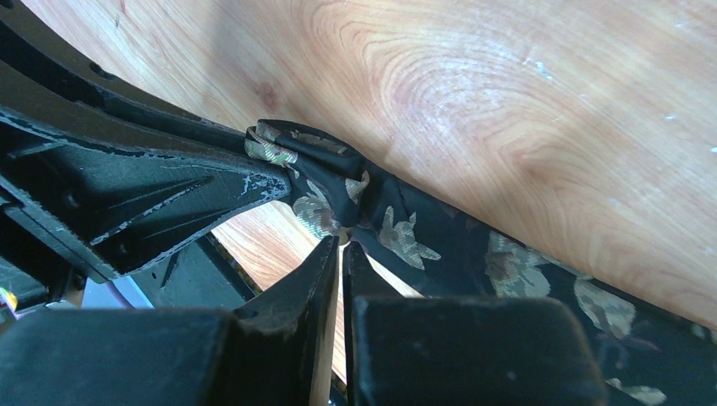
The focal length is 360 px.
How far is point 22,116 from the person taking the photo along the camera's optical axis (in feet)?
0.322

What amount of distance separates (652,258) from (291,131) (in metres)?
0.141

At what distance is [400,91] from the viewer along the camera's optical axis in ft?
0.484

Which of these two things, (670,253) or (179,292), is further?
(179,292)

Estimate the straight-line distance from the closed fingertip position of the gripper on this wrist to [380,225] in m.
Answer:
0.023

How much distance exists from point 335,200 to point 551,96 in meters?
0.087

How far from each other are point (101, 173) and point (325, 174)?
0.268 feet

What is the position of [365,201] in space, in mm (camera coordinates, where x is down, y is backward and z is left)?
(0, -164, -5)

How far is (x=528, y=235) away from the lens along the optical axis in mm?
137

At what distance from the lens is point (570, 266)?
0.132 metres

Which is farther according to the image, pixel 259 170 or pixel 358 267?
pixel 259 170

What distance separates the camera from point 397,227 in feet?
0.520

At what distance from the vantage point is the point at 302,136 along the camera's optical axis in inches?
6.19

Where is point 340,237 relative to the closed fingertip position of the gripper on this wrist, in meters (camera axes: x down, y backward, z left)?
(-0.002, -0.012, 0.001)

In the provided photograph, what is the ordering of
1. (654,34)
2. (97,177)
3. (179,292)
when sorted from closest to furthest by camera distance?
(654,34)
(97,177)
(179,292)

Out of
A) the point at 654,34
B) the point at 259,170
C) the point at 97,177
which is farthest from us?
the point at 259,170

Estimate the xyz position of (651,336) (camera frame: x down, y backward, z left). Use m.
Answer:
(0.044, -0.117, -0.097)

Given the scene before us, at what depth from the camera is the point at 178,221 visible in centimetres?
15.7

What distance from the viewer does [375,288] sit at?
0.092 m

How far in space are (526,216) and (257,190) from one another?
0.365 ft

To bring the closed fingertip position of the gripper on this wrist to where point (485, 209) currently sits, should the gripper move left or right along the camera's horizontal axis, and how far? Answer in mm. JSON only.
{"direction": "right", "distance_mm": 58}

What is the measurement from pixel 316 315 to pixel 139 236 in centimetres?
10.7

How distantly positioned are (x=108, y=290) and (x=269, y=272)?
213 millimetres

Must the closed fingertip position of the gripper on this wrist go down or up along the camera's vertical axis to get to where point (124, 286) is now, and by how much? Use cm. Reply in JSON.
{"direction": "down", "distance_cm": 6.4}

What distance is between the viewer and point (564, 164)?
4.87 inches

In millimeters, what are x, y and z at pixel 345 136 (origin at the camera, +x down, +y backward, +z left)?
(-30, -169, 4)
